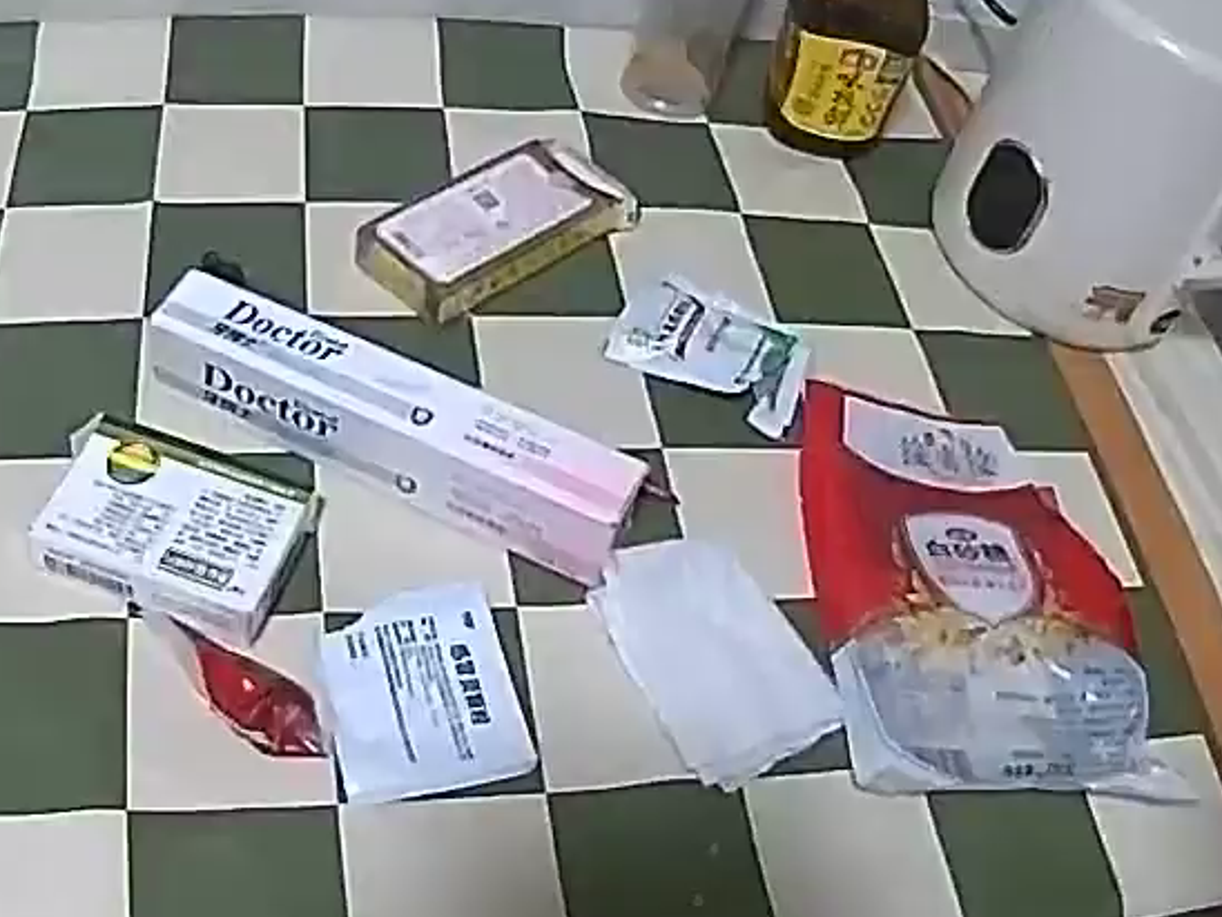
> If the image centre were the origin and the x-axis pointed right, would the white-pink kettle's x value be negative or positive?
Positive
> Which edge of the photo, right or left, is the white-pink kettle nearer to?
Right
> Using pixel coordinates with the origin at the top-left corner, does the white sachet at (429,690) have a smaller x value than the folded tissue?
Yes
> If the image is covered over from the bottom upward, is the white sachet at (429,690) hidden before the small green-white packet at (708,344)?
Yes
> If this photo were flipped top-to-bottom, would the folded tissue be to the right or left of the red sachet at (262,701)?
Right
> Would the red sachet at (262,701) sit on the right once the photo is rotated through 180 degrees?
Yes
